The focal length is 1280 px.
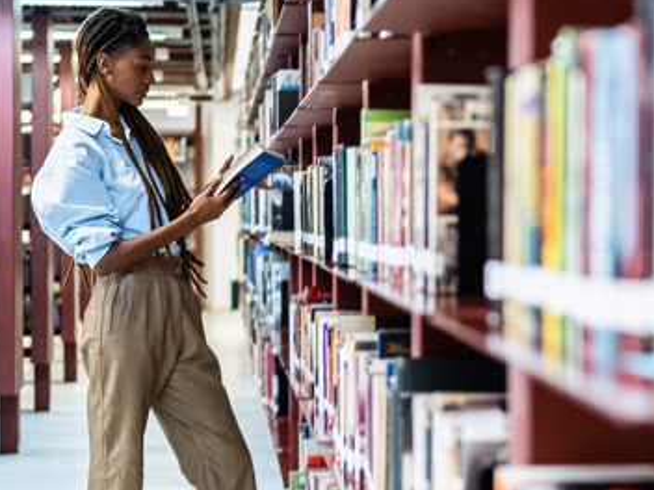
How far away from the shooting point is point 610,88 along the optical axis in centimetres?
94

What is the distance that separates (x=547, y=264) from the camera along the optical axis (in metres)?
1.11

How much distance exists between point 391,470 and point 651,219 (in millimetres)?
1019

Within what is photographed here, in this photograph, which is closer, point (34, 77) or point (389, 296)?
point (389, 296)

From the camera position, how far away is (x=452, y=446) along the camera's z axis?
4.76 feet

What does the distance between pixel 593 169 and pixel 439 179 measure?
664mm

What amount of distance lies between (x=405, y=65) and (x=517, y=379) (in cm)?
129

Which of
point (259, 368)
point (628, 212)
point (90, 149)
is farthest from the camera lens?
point (259, 368)

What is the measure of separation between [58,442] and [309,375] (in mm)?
3775

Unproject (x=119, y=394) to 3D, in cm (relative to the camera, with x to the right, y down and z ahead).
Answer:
(-46, 34, 301)

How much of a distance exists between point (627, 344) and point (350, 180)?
5.83ft

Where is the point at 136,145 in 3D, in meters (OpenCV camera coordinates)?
(-0.46, -0.24, 3.24)

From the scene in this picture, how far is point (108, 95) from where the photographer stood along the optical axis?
3.19 m

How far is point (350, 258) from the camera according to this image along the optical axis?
261 centimetres

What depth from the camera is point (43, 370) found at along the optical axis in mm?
8343

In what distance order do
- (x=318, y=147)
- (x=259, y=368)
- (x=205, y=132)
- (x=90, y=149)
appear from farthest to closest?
(x=205, y=132), (x=259, y=368), (x=318, y=147), (x=90, y=149)

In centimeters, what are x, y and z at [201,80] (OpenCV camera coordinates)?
(-157, -211, 1683)

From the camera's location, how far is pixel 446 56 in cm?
186

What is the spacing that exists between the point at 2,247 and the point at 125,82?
384 centimetres

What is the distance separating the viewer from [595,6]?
1260 millimetres

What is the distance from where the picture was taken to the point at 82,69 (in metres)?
3.17

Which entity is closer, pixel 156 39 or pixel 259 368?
pixel 259 368

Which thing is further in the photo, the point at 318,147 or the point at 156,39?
the point at 156,39
